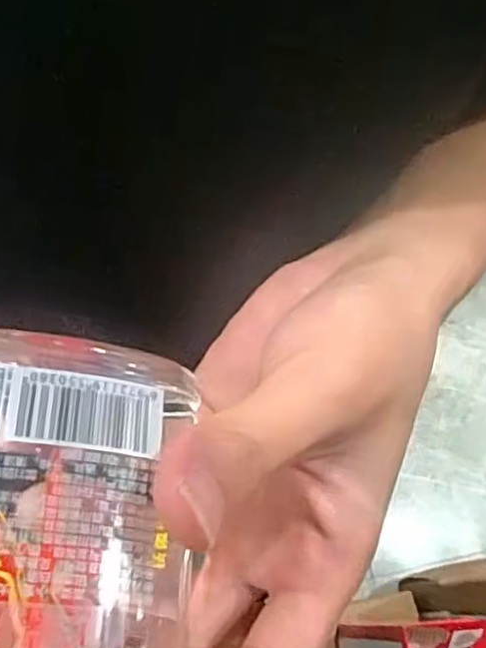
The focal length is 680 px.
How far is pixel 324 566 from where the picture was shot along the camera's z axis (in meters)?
0.178

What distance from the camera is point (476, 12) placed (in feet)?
0.745

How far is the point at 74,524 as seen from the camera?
133 millimetres

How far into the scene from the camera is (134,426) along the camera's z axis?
0.148 meters

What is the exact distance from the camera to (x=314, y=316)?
183 millimetres

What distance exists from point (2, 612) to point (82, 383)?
0.050 m

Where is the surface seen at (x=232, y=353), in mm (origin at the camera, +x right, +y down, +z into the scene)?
(-4, 11, 225)

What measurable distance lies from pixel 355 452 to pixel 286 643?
53 mm

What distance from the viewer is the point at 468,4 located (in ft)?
0.733

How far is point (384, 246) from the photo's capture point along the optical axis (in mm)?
221

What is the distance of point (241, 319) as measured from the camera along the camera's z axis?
22.9 cm

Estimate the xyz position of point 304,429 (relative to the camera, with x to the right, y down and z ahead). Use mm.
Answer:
(14, 26, 164)

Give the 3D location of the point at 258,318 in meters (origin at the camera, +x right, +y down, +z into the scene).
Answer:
(0.004, 0.000, 0.226)

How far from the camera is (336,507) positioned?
0.594 feet
